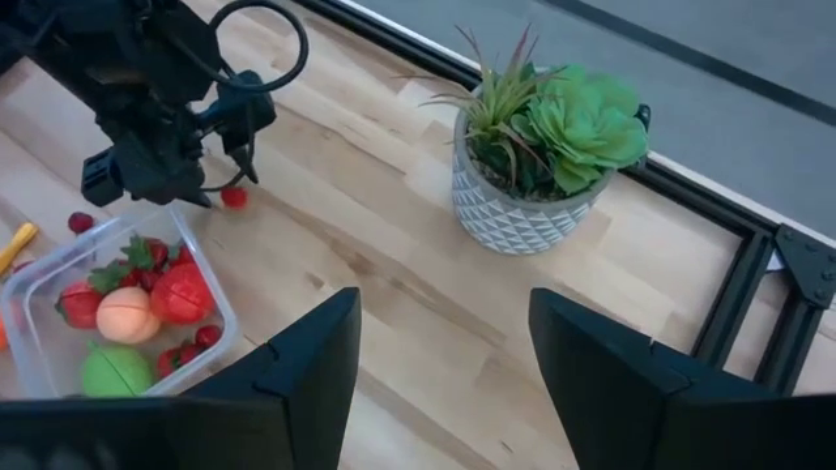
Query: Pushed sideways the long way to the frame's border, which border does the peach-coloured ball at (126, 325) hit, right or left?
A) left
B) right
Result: B
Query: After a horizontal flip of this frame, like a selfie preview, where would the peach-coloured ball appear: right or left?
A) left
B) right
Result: B
